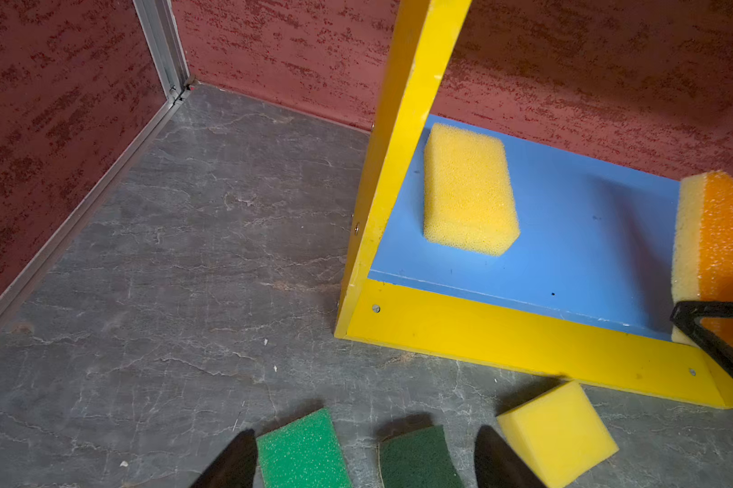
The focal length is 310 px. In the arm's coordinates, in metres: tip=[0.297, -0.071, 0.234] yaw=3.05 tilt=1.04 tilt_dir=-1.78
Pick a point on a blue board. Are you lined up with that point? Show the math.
Blue board: at (585, 269)
Spot straight below the gripper: (318, 464)
Error right in the image ≈ 0.212 m
Error up in the image ≈ 0.135 m
Image right, in the arm's axes = (cos(yaw), sin(yaw)) = (cos(3.05), sin(3.05)) = (-0.996, 0.091)
Image up, in the arm's axes = (-sin(yaw), cos(yaw)) = (-0.091, -0.996)
Move = error right × image right + error up × image up = 0.212 × (-0.996, 0.091) + 0.135 × (-0.091, -0.996) = (-0.223, -0.115) m
Target = tip + move = (0.297, -0.071) + (-0.223, -0.115) = (0.074, -0.186) m
Length of the move = √((-0.223)² + (-0.115)²) = 0.251 m
Lined up (within 0.02 m)? 0.251 ≥ 0.02, so no
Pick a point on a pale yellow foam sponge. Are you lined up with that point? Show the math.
Pale yellow foam sponge: at (470, 216)
Spot straight below the gripper: (318, 464)
Error right in the image ≈ 0.094 m
Error up in the image ≈ 0.150 m
Image right, in the arm's axes = (cos(yaw), sin(yaw)) = (cos(3.05), sin(3.05)) = (-0.996, 0.091)
Image up, in the arm's axes = (-sin(yaw), cos(yaw)) = (-0.091, -0.996)
Move = error right × image right + error up × image up = 0.094 × (-0.996, 0.091) + 0.150 × (-0.091, -0.996) = (-0.107, -0.141) m
Target = tip + move = (0.297, -0.071) + (-0.107, -0.141) = (0.190, -0.212) m
Length of the move = √((-0.107)² + (-0.141)²) = 0.177 m
Lined up (within 0.02 m)? 0.177 ≥ 0.02, so no
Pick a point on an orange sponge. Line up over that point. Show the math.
Orange sponge: at (724, 212)
Spot straight below the gripper: (318, 464)
Error right in the image ≈ 0.250 m
Error up in the image ≈ 0.133 m
Image right, in the arm's axes = (cos(yaw), sin(yaw)) = (cos(3.05), sin(3.05)) = (-0.996, 0.091)
Image up, in the arm's axes = (-sin(yaw), cos(yaw)) = (-0.091, -0.996)
Move = error right × image right + error up × image up = 0.250 × (-0.996, 0.091) + 0.133 × (-0.091, -0.996) = (-0.261, -0.110) m
Target = tip + move = (0.297, -0.071) + (-0.261, -0.110) = (0.036, -0.181) m
Length of the move = √((-0.261)² + (-0.110)²) = 0.283 m
Lined up before the move (within 0.02 m)? 0.283 ≥ 0.02, so no
